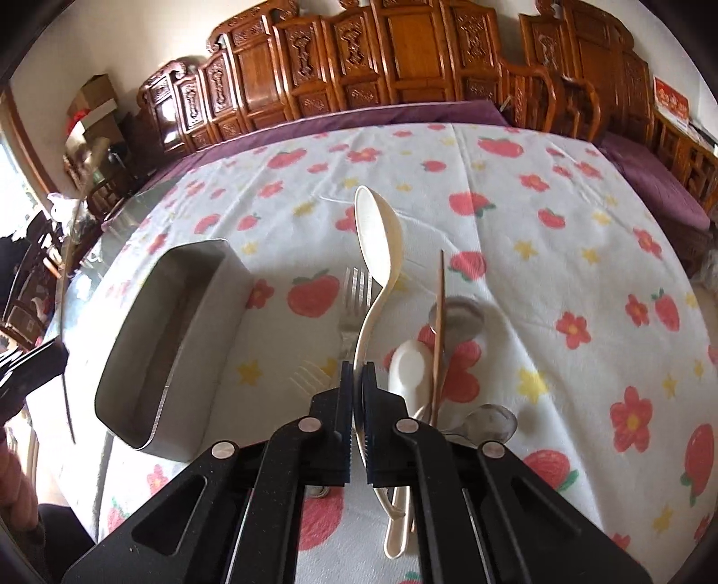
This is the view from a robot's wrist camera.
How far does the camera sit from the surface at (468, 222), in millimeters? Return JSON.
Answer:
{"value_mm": 263}
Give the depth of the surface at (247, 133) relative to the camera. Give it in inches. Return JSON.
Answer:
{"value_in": 43.7}
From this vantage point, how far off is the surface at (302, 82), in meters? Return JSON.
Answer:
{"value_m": 0.893}
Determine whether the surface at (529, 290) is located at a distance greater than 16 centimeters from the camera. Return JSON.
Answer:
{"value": true}
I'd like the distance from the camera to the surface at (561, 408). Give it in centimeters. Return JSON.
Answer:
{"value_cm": 14.4}
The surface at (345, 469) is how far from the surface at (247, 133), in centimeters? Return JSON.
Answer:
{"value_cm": 147.8}
